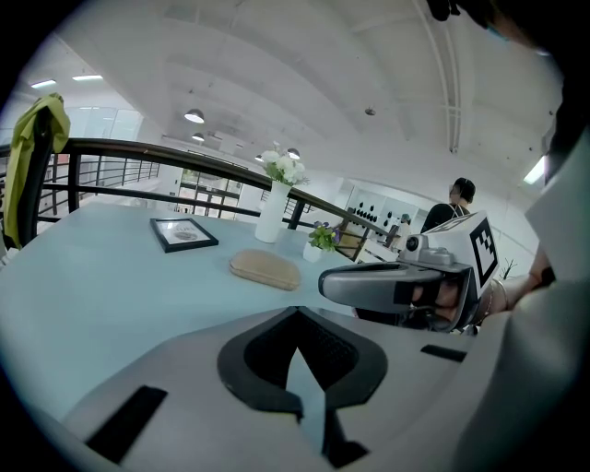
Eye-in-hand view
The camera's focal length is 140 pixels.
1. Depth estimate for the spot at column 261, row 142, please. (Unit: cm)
about 459.0 cm
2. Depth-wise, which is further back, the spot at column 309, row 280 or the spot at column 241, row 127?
the spot at column 241, row 127
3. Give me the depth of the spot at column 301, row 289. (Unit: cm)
about 33.2 cm
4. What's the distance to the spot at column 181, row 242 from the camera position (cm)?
about 29.5 cm
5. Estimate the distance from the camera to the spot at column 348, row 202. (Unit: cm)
about 500.5 cm
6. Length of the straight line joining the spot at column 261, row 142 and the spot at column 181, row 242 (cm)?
about 569.6 cm
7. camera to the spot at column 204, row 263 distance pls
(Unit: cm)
about 28.5 cm
